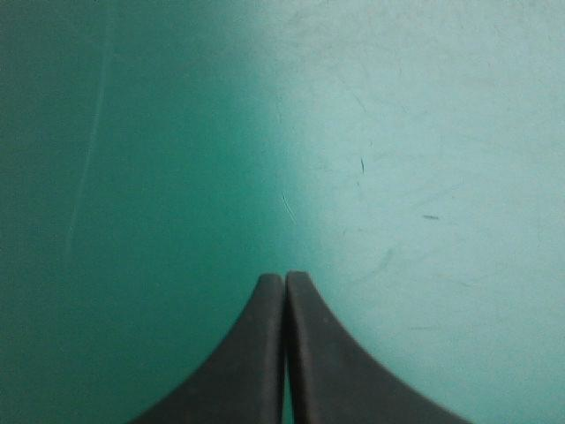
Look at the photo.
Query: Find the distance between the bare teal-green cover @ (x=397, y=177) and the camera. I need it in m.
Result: Roughly 0.270m.
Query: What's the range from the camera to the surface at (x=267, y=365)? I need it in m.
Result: Roughly 0.075m.
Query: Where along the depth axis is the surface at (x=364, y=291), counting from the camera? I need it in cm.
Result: Roughly 25.3cm.
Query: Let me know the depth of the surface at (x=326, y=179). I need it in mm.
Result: Roughly 275mm.
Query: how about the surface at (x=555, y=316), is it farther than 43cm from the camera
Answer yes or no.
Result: No.
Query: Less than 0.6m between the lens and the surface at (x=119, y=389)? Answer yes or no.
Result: Yes.
